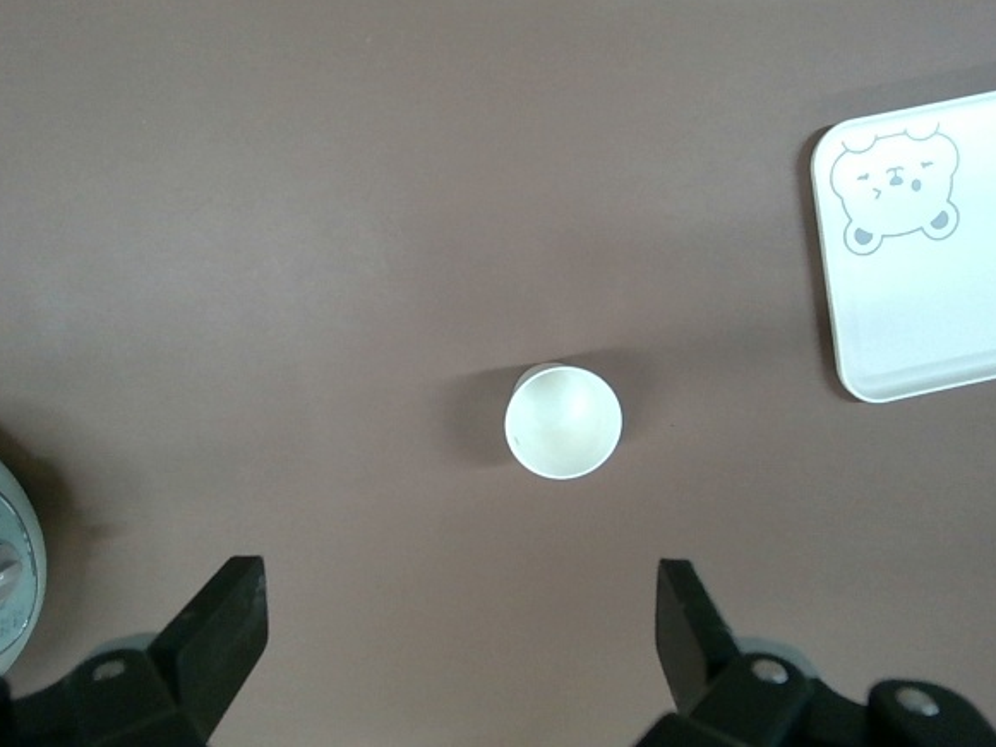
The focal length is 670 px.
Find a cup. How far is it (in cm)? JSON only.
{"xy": [563, 417], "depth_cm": 52.3}
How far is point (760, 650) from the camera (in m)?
0.11
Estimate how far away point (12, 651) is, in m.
0.47
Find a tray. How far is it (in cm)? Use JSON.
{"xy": [930, 194], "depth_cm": 51.4}
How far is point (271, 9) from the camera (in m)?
0.48
